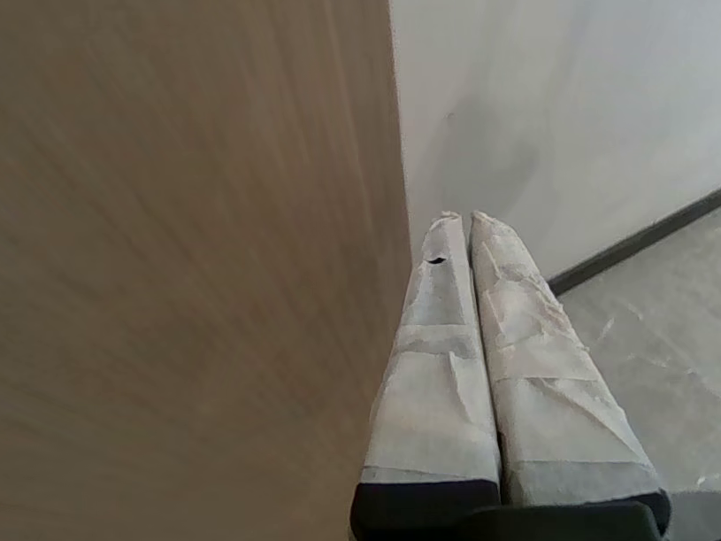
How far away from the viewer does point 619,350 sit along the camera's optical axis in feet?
2.40

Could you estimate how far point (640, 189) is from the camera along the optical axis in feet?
2.15

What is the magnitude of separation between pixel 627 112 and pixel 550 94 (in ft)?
0.40

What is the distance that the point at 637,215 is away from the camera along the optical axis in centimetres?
71.9

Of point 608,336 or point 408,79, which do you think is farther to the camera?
point 608,336

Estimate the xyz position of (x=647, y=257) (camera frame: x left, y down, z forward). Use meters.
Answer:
(-0.412, -0.019, 0.791)

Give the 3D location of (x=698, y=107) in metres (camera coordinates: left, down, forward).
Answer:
(-0.346, -0.167, 0.555)

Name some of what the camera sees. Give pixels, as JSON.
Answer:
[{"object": "wooden door", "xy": [115, 245]}]

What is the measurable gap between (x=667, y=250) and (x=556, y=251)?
0.22m

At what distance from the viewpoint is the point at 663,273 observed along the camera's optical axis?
0.78 m

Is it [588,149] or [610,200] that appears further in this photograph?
[610,200]

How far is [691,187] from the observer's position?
0.73 meters

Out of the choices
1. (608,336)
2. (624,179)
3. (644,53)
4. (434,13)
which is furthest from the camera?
(608,336)

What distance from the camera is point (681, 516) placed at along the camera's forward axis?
0.63 m

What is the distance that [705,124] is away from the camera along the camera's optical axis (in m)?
0.59

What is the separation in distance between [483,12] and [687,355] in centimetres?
58.5

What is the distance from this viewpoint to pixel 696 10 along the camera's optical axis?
1.380ft

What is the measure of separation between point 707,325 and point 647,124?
347 millimetres
